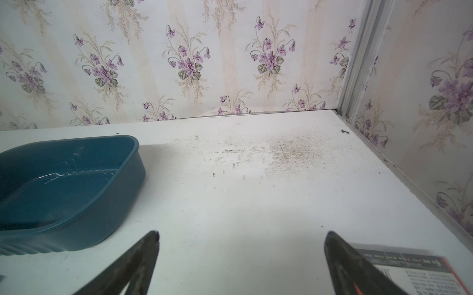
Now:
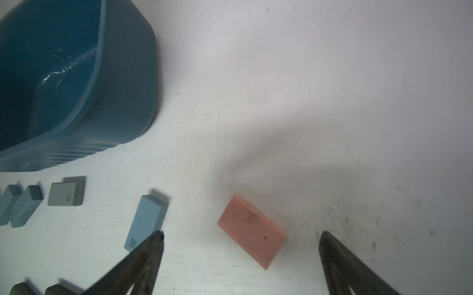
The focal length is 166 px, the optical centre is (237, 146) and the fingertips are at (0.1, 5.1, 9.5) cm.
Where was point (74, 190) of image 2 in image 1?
out of view
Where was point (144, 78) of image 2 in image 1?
[120, 205]
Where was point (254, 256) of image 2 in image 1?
out of view
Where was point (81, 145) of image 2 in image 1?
[36, 243]
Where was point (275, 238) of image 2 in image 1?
out of view
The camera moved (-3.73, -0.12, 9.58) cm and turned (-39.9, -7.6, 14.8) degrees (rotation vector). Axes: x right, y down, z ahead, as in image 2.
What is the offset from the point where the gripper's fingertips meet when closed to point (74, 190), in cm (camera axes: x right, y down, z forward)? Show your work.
In image 1: out of view, so can't triangulate
Depth by eye ≈ 18.0 cm
Right of the camera ≈ -17.9 cm
Down from the camera ≈ 4.4 cm
Offset = (right, down, depth) − fingertips = (-17.9, 4.4, 18.0) − (0.1, 5.1, 9.5) = (-18.0, -0.7, 8.5) cm
Between the fingers? no
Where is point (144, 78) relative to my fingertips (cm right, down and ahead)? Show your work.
In image 1: (120, 205)
Lens distortion: small, but non-square pixels can throw off triangulation
Depth by eye ≈ 14.8 cm
Right of the camera ≈ -8.3 cm
Down from the camera ≈ -5.7 cm
Offset = (right, down, depth) − fingertips = (-8.3, -5.7, 14.8) − (0.1, 5.1, 9.5) = (-8.4, -10.8, 5.3) cm
Between the fingers? no
